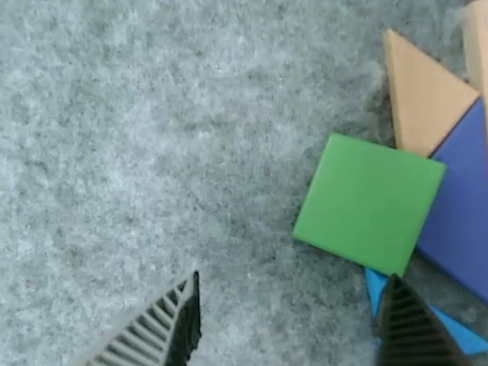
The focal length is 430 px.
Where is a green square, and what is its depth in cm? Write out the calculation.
Pixel: (370, 201)
Edge pixels: (312, 177), (423, 223)
Span in pixels = sqrt((423 - 312)^2 + (223 - 177)^2) = 120 px
Real span ≈ 3.4 cm
Depth = focal length * real span / span in pixels = 430 * 3.4 / 120 = 12.2 cm
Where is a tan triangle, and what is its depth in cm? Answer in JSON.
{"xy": [423, 94], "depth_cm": 13.0}
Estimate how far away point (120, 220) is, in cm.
14.5
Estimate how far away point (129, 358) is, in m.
0.094
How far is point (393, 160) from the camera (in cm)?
12.4
